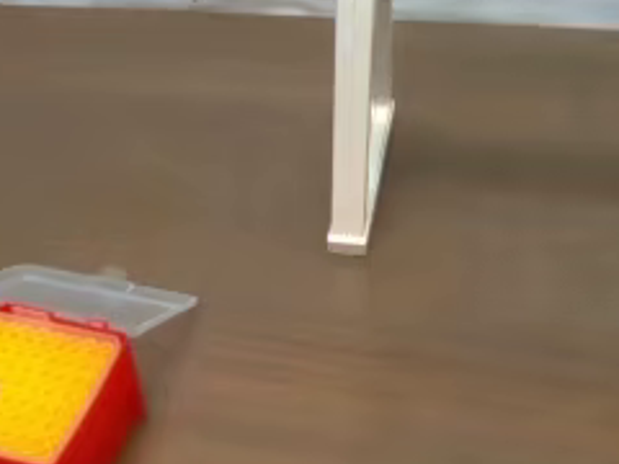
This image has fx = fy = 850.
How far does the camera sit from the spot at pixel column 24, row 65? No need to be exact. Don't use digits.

seventy-four centimetres

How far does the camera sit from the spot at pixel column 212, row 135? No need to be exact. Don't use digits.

sixty-five centimetres

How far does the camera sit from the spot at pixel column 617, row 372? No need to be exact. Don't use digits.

forty-six centimetres

